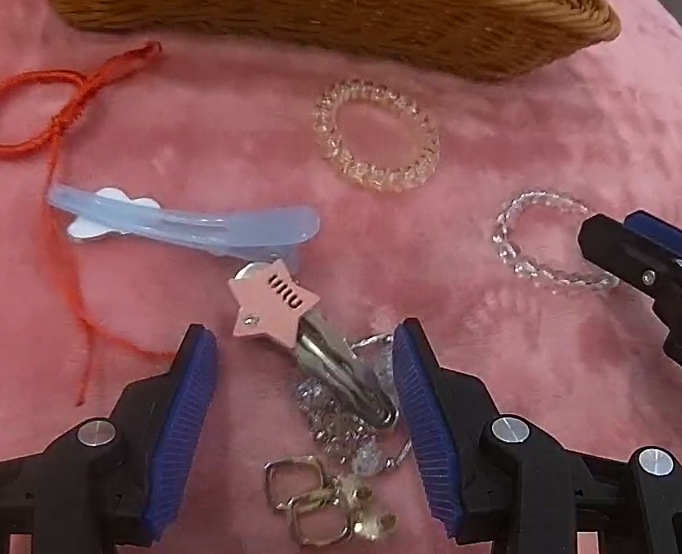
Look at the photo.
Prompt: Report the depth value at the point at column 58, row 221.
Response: Looks like 4.9 inches.

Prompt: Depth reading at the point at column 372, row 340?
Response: About 5.5 inches from the camera.

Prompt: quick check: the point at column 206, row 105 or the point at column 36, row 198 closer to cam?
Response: The point at column 36, row 198 is closer.

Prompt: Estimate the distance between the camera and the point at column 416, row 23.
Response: That's 7.6 inches.

